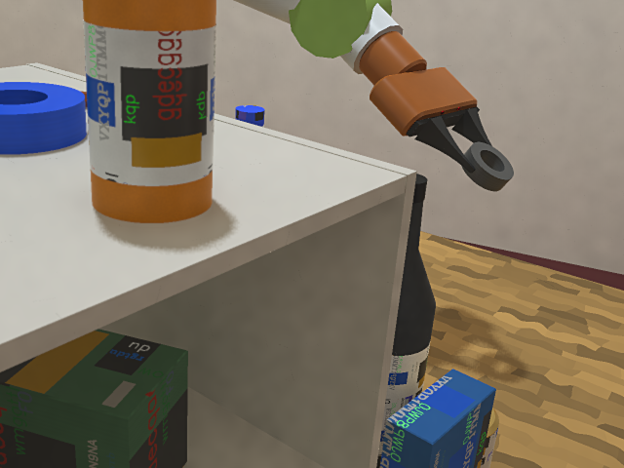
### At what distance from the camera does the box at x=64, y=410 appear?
Maybe 36.1 cm.

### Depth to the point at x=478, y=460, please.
That's 58.0 cm.

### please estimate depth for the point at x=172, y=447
Estimated at 41.1 cm.

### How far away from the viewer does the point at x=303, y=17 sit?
About 87.2 cm from the camera.

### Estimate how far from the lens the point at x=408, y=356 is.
66.1 cm from the camera.

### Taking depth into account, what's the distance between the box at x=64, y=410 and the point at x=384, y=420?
Best guess: 38.3 cm.

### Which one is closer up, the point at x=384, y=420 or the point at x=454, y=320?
The point at x=384, y=420 is nearer the lens.

